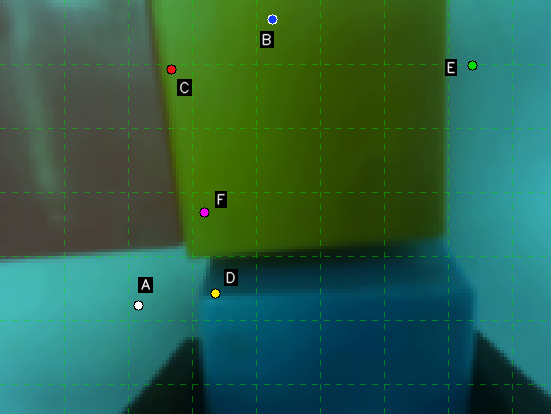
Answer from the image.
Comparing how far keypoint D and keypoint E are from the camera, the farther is keypoint E.
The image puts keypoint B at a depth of 8.8 centimeters.
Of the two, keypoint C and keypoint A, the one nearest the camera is keypoint C.
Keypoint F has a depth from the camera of 9.4 centimeters.
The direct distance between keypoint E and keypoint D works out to 7.4 centimeters.
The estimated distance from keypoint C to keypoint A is 6.6 centimeters.
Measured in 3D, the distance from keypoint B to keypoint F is 2.9 centimeters.
